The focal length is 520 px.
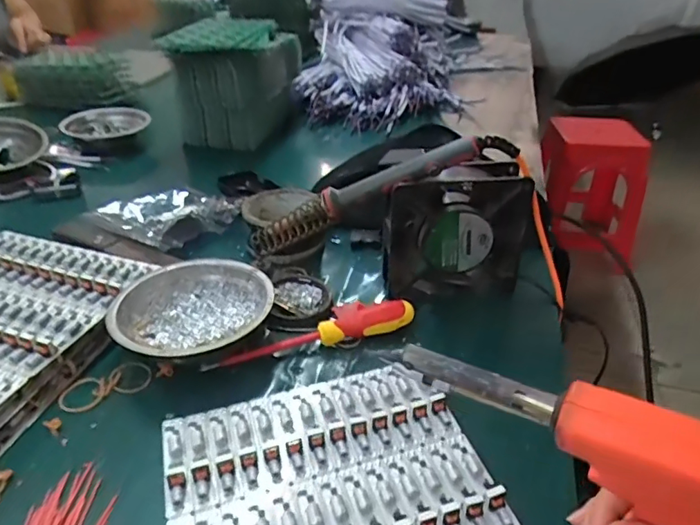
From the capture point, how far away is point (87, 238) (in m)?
0.551

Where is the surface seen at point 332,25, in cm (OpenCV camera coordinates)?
(-4.3, -57.4, 125.8)

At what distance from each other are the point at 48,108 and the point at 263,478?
1009 millimetres

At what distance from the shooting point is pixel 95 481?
1.078ft

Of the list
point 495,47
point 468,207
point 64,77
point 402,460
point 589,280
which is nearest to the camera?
point 402,460

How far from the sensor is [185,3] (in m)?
1.822

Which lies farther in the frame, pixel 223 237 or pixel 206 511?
pixel 223 237

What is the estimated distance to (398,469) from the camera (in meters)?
0.333

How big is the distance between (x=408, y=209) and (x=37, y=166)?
597mm

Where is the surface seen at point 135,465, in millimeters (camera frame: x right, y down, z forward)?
(-139, 132, 337)

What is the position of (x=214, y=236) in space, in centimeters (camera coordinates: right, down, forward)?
(-15.2, -2.9, 58.2)

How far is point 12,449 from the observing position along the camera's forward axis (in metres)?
0.345

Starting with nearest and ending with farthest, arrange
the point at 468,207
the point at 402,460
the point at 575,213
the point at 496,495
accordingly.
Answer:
the point at 496,495 < the point at 402,460 < the point at 468,207 < the point at 575,213

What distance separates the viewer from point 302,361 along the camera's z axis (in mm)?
420

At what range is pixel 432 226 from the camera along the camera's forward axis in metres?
0.443

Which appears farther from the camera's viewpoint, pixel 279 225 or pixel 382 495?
pixel 279 225

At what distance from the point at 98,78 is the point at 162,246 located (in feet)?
2.155

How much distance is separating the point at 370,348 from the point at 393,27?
927 millimetres

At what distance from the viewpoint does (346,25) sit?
46.90 inches

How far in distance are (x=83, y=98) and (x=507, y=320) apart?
937 millimetres

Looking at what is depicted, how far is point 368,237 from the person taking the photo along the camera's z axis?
0.576 meters

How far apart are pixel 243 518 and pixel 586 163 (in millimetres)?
1507
